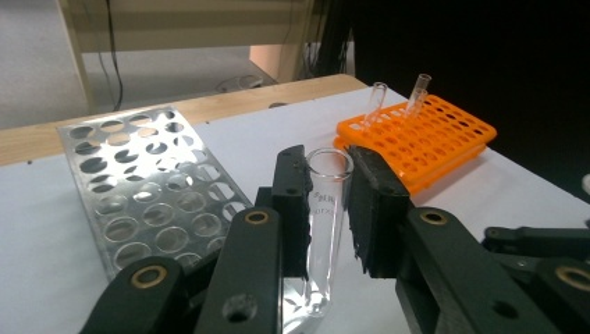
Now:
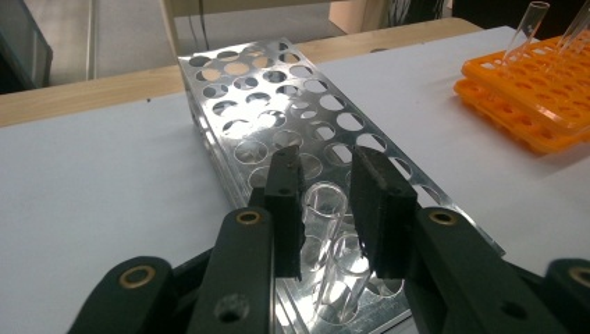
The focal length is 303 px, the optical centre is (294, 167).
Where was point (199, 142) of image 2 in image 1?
[83, 209]
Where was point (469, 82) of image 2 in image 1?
[341, 140]
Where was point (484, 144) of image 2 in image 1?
hidden
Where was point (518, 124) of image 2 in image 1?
hidden
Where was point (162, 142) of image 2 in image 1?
[41, 209]
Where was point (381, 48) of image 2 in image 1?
[279, 102]
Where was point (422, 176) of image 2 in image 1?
hidden
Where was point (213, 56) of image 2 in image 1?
[97, 126]
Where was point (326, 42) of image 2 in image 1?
[229, 96]
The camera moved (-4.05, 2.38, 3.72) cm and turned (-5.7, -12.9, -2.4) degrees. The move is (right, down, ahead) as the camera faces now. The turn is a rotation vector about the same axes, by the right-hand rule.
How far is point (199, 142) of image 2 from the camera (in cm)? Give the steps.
In image 1: (83, 209)
Lens distortion: small
Corrected for the turn = (83, 209) rotated by (5.7, 12.9, 2.4) degrees = (172, 169)
Disparity in x = 172 - 199 = -27 px
Pixels from centre = 172 - 294 = -122 px
Depth = (focal length * move right - pixels from centre * move ahead) / disparity = (303 * (-4.05) - (-122) * 3.72) / (-27) = (-1227.15 - (-453.84)) / (-27) = -773.31 / (-27) = 28.6 cm
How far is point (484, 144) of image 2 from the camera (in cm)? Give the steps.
In image 1: hidden, so can't triangulate
Depth: about 30.7 cm
